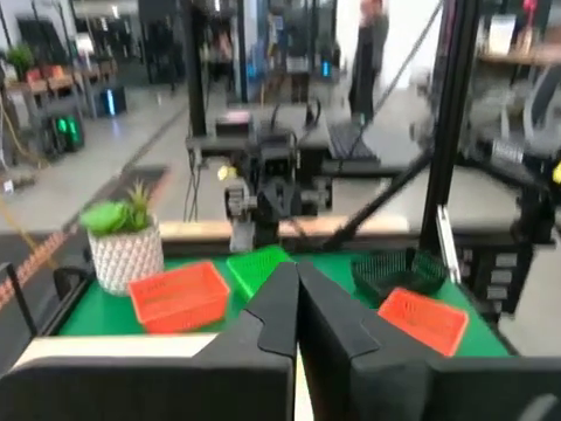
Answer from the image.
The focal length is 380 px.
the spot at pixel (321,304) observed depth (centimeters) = 8
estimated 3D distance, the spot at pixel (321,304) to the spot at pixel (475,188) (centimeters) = 349
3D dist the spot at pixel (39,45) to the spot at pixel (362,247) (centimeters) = 419
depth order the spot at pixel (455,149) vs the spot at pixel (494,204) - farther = spot at pixel (494,204)
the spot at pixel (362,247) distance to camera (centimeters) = 86
